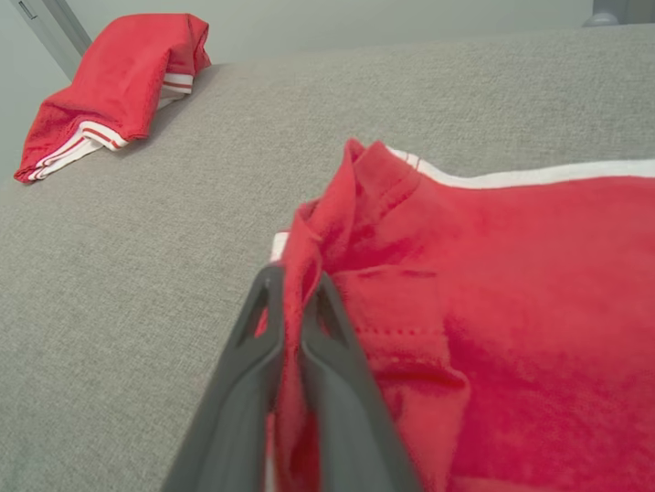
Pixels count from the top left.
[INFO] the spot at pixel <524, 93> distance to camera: 267 mm
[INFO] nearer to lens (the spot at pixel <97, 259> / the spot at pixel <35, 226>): The spot at pixel <97, 259>
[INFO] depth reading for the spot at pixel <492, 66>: 303 mm
